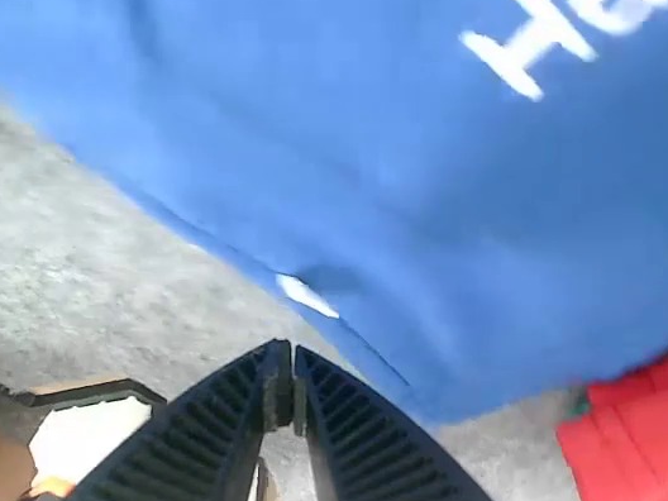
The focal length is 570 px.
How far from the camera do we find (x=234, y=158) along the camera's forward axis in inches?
6.43

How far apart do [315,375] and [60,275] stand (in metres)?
0.125

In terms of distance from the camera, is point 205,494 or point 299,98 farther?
point 299,98

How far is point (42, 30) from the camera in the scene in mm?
148

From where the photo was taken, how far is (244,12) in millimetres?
138

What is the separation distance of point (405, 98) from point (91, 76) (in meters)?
0.084

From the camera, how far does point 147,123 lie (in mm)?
161

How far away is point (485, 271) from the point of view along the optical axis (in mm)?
175

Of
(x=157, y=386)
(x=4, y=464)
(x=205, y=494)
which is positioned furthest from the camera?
(x=4, y=464)

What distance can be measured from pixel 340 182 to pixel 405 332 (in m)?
0.061

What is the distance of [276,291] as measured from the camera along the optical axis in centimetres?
19.2

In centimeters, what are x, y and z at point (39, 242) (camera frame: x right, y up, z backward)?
(-10.0, 0.3, -19.5)

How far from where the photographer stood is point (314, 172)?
0.163 metres

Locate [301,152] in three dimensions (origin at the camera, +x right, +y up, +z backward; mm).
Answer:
(-9, 27, -159)

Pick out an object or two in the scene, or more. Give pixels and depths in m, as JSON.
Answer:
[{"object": "small white label", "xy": [309, 297], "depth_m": 0.192}]

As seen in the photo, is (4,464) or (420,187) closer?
(420,187)

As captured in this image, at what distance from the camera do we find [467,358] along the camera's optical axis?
0.651ft
